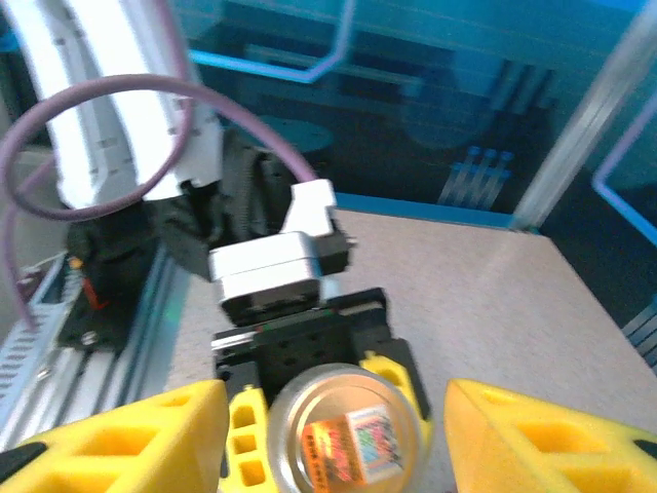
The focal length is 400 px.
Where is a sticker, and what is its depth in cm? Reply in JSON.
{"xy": [350, 449], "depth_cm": 11.5}
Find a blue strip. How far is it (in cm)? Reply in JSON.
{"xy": [352, 202], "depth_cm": 81.5}
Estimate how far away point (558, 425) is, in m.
0.070
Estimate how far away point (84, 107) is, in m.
0.342
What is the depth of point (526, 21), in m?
0.647
